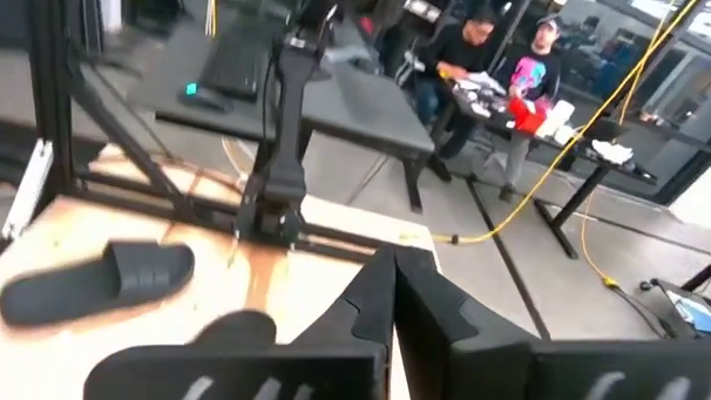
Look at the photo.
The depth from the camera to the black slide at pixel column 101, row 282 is 54.5 centimeters.
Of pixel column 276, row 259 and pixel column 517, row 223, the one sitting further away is pixel column 517, row 223.
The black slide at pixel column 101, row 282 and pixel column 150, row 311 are 7.9 centimeters apart.
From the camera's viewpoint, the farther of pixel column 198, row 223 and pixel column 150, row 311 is pixel column 198, row 223.
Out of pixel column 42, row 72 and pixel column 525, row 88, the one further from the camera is pixel column 525, row 88.
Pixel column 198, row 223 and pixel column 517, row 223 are 299.6 centimeters apart.
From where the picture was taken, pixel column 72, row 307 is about 50.6 centimeters away.
